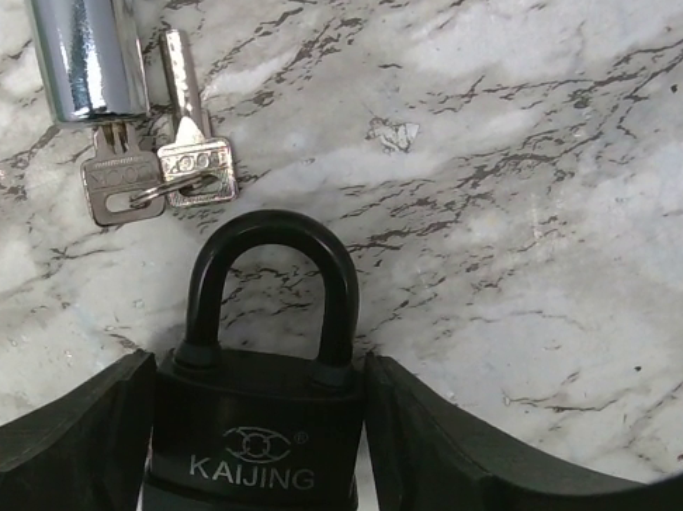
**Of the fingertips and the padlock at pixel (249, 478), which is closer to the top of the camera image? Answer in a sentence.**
The fingertips are closer to the top edge than the padlock at pixel (249, 478).

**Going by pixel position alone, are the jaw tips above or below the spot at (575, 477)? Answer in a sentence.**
In the picture, the jaw tips are above the spot at (575, 477).

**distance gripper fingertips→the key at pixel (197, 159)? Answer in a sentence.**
The gap from the gripper tips to the key at pixel (197, 159) is around 57 millimeters.

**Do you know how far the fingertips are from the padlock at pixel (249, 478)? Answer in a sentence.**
From the fingertips, the distance to the padlock at pixel (249, 478) comes to 30 millimeters.

